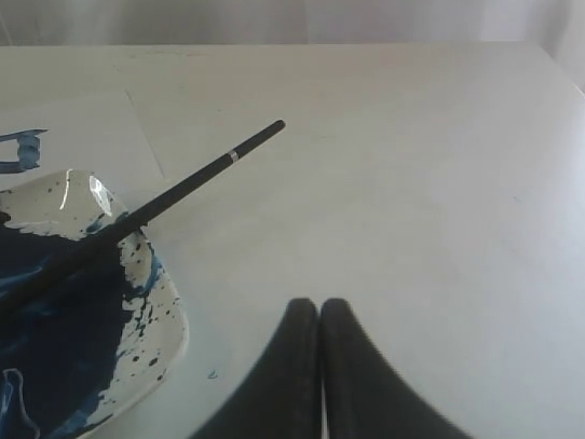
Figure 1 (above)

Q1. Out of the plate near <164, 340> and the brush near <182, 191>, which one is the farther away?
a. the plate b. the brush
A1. b

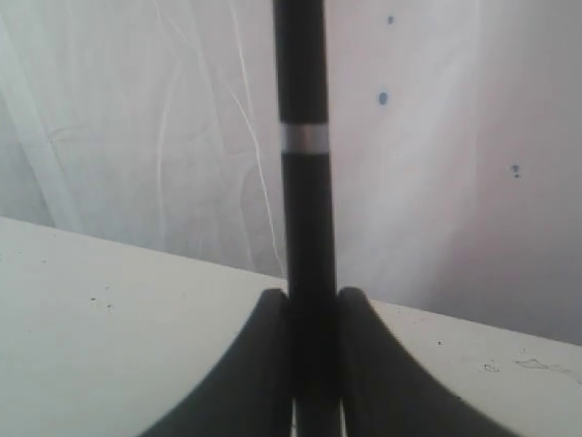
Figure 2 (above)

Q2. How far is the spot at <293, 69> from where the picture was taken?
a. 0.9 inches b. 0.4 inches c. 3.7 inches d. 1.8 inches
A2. c

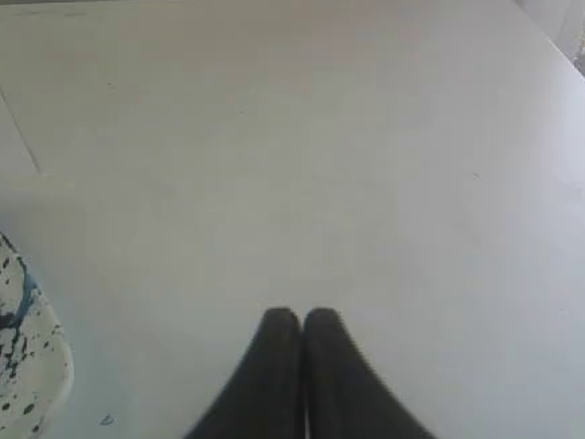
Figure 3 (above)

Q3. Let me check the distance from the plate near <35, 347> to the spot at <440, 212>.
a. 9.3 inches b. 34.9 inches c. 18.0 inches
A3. a

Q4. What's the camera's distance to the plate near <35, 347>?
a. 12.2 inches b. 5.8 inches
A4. a

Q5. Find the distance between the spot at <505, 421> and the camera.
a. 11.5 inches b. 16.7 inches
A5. a

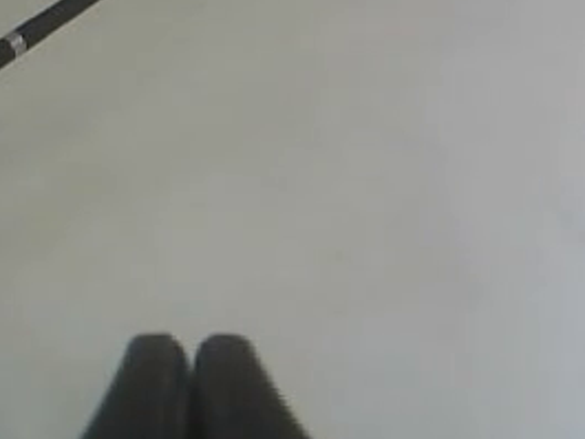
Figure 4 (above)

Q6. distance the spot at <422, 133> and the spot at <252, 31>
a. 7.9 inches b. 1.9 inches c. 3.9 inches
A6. c

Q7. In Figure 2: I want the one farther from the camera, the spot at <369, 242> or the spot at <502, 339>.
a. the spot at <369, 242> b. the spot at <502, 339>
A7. a

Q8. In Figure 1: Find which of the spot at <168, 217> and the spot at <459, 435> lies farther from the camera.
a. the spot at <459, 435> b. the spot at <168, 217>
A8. b

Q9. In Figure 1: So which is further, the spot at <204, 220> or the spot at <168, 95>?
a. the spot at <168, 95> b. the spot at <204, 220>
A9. a

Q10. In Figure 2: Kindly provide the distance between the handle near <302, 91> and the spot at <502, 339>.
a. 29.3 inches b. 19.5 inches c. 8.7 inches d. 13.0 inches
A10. d

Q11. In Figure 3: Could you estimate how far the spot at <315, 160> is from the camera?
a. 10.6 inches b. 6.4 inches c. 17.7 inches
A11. c

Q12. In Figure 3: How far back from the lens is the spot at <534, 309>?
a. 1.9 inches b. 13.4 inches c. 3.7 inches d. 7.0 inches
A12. b

